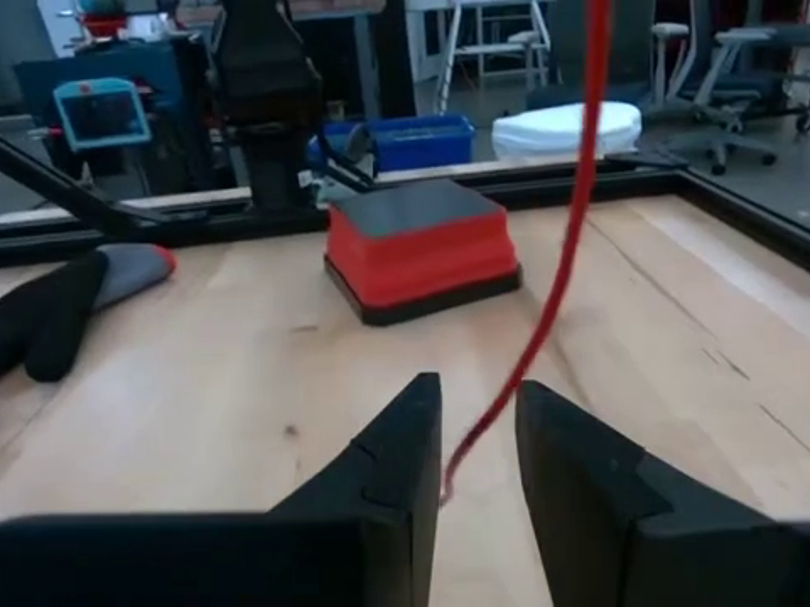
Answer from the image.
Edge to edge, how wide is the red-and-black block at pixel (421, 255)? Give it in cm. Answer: Probably around 12.6 centimeters.
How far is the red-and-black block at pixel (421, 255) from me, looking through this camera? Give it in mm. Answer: It's roughly 330 millimeters from the lens.
